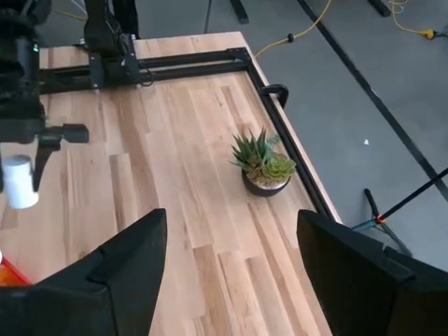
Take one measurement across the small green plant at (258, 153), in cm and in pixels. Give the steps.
True span ≈ 12.4 cm
Edge pixels: (241, 136), (286, 180)
Span in the image = √((286 - 241)² + (180 - 136)²) = 63 px
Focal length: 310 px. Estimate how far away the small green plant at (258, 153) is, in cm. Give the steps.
Depth = focal length · true span / span in the image = 310 · 12.4 / 63 = 61.0 cm
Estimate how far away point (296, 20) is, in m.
2.61
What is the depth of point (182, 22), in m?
2.43
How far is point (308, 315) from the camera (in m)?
0.53
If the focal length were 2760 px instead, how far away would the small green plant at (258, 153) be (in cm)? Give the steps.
Depth = focal length · true span / span in the image = 2760 · 12.4 / 63 = 543.2 cm
